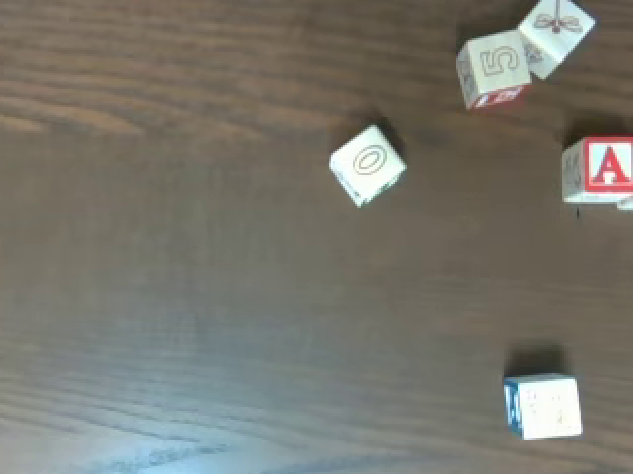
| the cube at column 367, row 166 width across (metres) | 0.03 |
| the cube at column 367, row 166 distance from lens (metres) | 0.36 |
